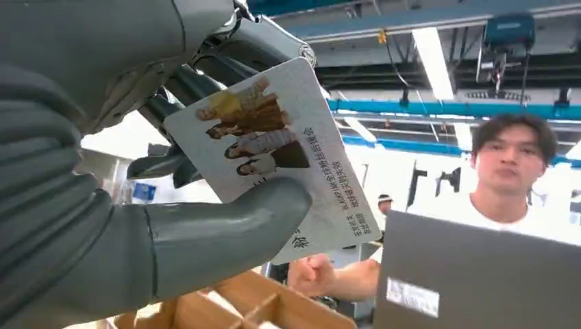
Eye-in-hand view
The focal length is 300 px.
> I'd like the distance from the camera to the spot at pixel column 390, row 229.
Somewhere near 41.3 centimeters.
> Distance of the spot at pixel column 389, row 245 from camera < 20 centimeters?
No
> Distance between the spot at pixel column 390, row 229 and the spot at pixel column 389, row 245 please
Around 2.3 centimeters, point to point.
